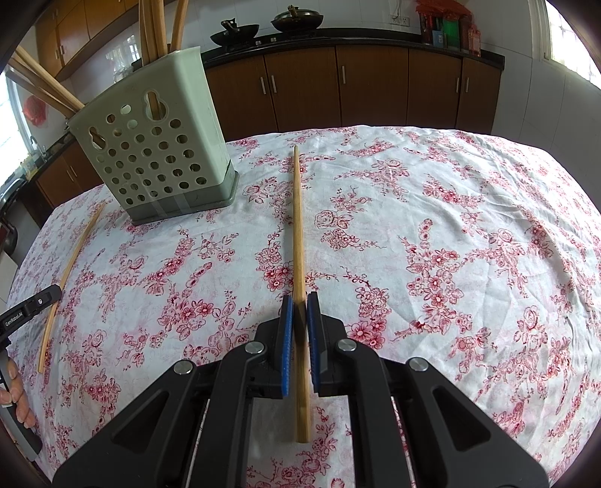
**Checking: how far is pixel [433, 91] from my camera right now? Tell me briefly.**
In camera coordinates, pixel [433, 91] has a depth of 99.1cm.

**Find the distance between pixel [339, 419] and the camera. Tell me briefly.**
Pixel [339, 419] appears at a camera distance of 8.7cm.

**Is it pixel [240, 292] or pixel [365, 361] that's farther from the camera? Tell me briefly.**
Seen from the camera, of pixel [240, 292] and pixel [365, 361] the further one is pixel [240, 292].

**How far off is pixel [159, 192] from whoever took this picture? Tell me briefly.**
In camera coordinates, pixel [159, 192] has a depth of 18.5cm.

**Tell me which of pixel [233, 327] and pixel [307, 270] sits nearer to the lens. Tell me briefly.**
From the camera's viewpoint, the closer of pixel [233, 327] and pixel [307, 270] is pixel [233, 327].

